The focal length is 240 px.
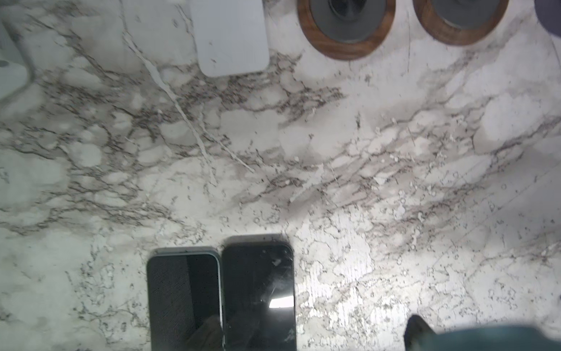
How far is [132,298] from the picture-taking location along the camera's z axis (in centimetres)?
26.0

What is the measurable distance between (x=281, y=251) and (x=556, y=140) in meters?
0.304

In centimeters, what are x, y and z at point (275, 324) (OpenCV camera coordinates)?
(-0.5, 14.1, 23.7)

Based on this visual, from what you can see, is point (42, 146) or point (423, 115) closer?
point (423, 115)

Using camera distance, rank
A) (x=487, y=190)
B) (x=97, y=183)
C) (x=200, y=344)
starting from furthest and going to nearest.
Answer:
(x=97, y=183) → (x=487, y=190) → (x=200, y=344)

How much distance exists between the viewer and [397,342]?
0.233 metres

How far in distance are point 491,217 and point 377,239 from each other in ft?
0.402

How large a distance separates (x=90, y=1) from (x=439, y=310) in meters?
0.446

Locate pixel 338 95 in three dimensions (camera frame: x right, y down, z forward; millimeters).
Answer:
(59, -73, 239)

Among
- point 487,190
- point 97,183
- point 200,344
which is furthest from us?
point 97,183

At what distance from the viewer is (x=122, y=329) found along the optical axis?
262mm

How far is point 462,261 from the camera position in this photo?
22.8 centimetres

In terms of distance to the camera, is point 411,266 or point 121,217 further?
point 121,217

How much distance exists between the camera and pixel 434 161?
9.08 inches

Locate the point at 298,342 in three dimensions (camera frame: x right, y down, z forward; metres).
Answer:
(0.019, 0.164, 0.242)

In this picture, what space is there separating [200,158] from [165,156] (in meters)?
0.034

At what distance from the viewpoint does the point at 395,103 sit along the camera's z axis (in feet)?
0.768

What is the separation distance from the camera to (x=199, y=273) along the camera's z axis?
245 mm

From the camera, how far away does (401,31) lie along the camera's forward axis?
0.765ft

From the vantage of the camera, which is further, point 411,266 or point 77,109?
point 77,109

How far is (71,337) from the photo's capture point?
0.266 m

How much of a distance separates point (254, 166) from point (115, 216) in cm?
14.6

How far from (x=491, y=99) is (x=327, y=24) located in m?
0.178
